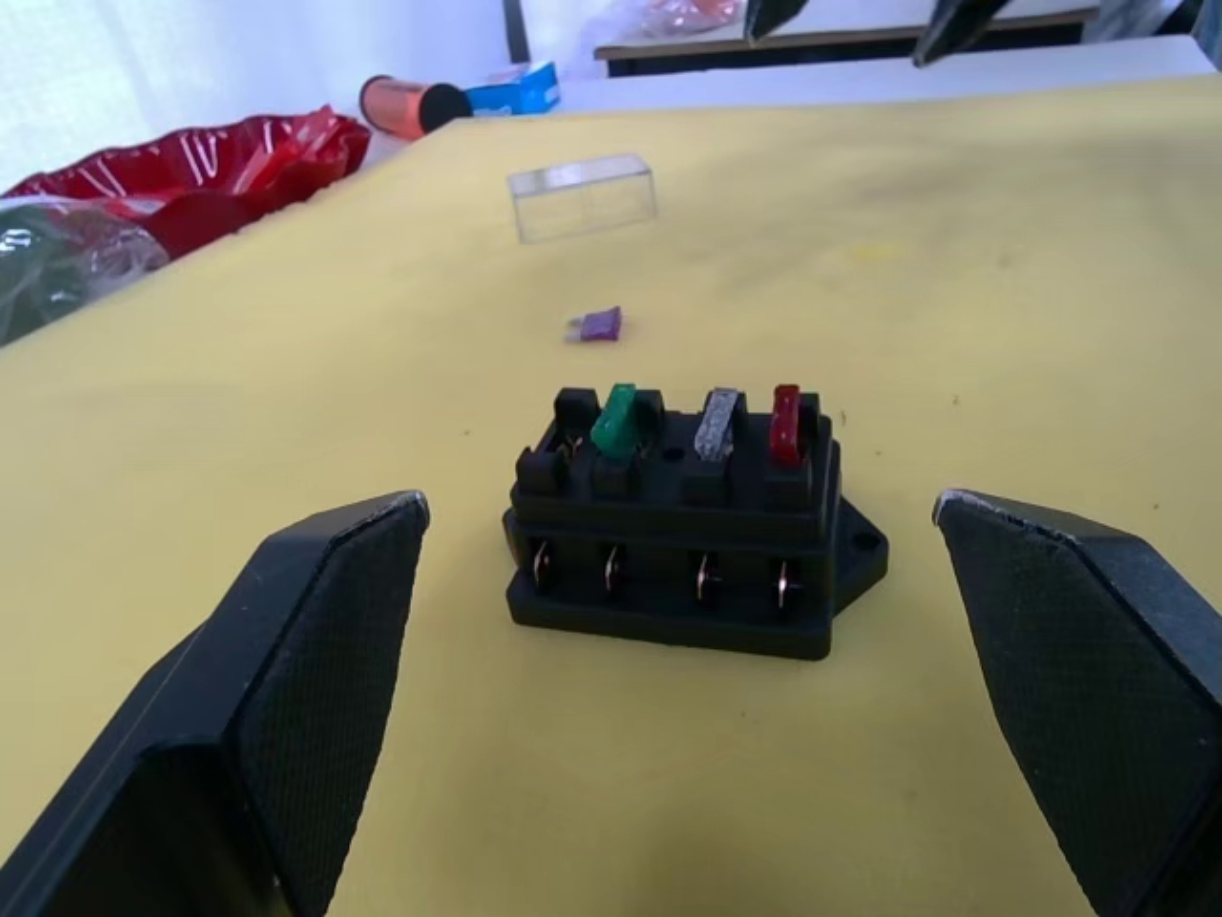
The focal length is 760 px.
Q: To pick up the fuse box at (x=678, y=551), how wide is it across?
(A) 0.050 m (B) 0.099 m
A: (A)
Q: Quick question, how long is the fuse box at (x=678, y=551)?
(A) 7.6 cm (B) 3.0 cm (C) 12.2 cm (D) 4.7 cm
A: (A)
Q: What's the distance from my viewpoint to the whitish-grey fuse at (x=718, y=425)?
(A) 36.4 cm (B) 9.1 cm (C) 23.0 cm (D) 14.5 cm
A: (D)
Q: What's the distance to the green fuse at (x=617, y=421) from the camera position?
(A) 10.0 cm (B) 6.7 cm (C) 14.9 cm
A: (C)
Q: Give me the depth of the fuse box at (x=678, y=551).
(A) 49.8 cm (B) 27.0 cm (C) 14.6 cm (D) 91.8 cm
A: (C)
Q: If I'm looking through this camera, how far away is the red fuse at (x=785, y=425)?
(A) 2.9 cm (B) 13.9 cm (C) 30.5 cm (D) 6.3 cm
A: (B)
